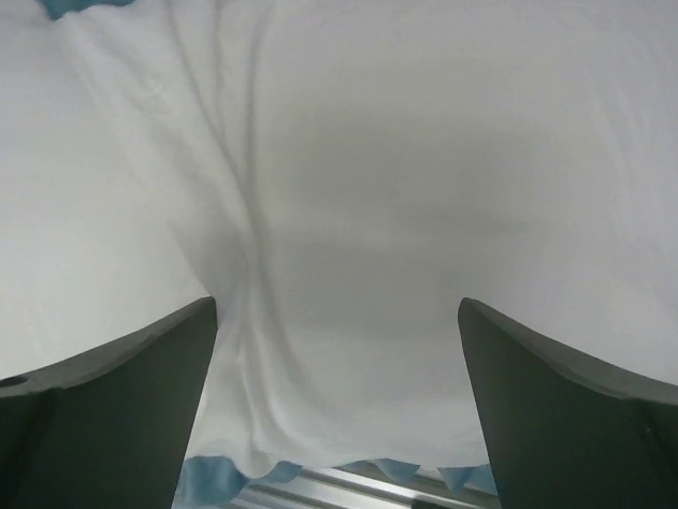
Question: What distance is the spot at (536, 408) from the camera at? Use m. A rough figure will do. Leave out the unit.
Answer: 0.09

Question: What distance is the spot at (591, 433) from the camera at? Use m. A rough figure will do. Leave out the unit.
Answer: 0.07

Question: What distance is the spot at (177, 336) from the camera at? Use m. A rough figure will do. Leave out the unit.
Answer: 0.12

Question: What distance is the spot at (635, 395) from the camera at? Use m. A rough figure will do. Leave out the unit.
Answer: 0.07

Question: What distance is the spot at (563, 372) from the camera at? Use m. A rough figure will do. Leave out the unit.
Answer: 0.08

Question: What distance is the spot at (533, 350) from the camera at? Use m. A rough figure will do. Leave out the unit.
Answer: 0.10

